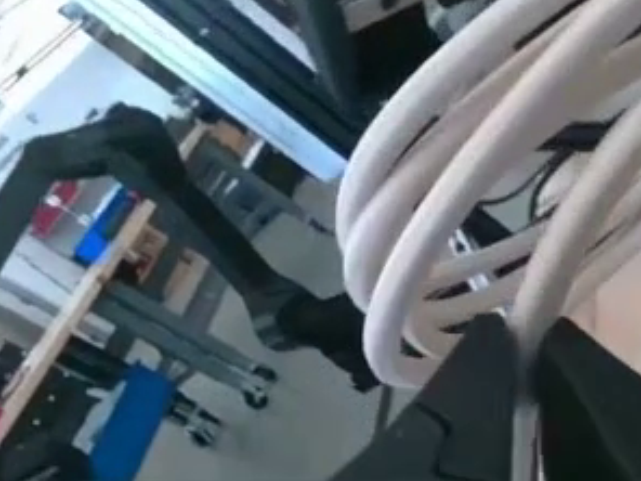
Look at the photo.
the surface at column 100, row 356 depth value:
3093 mm
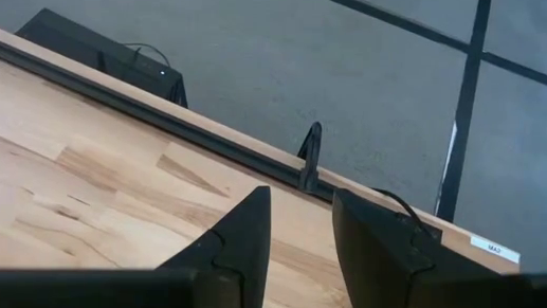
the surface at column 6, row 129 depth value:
444 mm
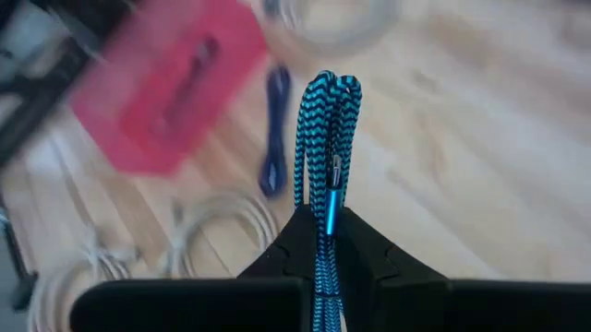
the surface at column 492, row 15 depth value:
312 mm
